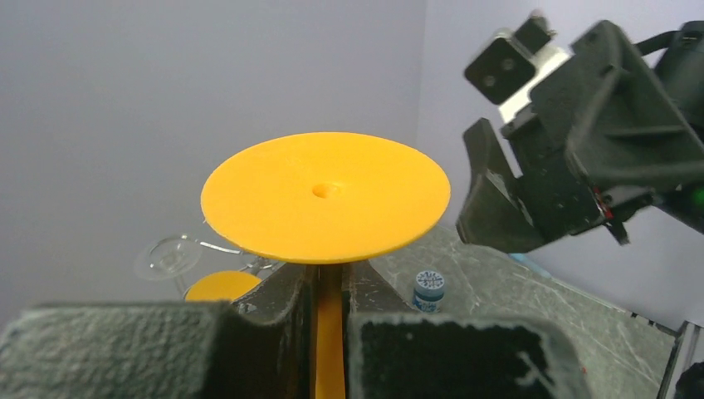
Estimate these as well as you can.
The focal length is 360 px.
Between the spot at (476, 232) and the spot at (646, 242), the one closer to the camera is the spot at (476, 232).
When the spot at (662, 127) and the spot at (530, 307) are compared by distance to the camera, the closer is the spot at (662, 127).
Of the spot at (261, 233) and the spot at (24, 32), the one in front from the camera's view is the spot at (261, 233).
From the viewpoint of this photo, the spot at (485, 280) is 33.3 inches away.
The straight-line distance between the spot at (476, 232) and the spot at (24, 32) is 22.8 inches.
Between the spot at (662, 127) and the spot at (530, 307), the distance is 27.7 inches.
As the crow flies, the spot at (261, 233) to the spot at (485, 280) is 33.5 inches.
